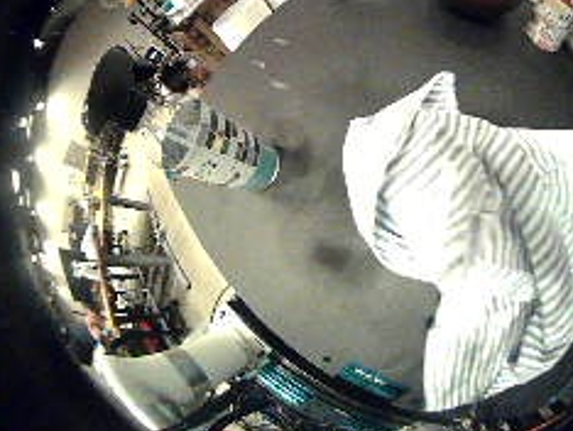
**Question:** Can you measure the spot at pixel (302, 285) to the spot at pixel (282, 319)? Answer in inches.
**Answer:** 2.4 inches

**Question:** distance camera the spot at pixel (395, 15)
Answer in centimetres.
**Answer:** 14.8 centimetres

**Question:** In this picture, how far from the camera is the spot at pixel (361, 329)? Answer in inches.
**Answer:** 7.3 inches

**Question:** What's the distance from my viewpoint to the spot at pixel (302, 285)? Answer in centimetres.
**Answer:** 22.2 centimetres

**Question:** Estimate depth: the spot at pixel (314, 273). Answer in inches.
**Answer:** 8.4 inches

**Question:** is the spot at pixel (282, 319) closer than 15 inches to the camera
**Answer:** yes

